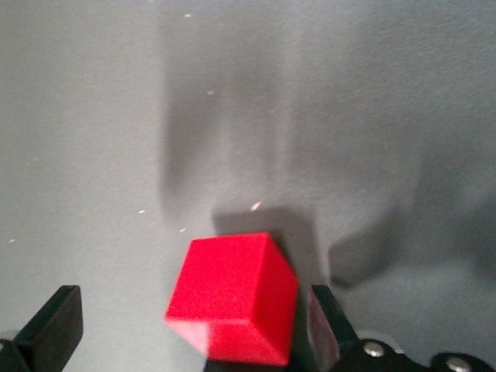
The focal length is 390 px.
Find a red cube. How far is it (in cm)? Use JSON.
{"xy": [235, 296], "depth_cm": 12.3}
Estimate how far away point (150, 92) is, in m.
0.156
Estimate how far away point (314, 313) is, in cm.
13.6
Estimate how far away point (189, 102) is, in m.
0.150
